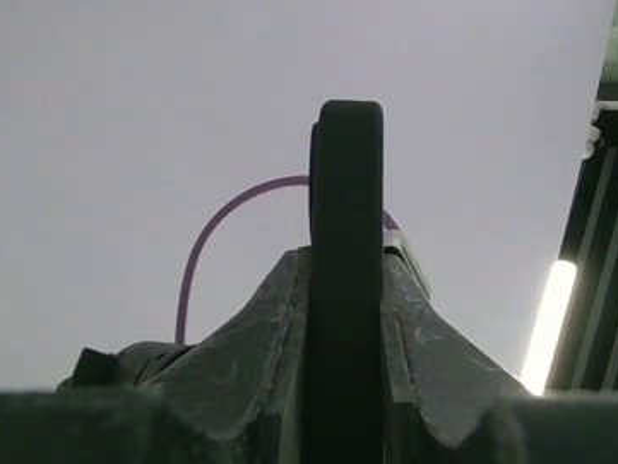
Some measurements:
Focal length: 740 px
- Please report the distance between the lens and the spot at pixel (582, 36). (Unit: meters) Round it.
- About 1.01m.
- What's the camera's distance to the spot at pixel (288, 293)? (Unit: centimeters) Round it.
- About 12cm.
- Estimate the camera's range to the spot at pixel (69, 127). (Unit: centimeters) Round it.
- About 86cm.
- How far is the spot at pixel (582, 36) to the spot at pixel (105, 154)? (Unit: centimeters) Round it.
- About 67cm.
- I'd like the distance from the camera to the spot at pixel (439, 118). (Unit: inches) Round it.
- About 38in.
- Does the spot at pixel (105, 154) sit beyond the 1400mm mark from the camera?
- No.
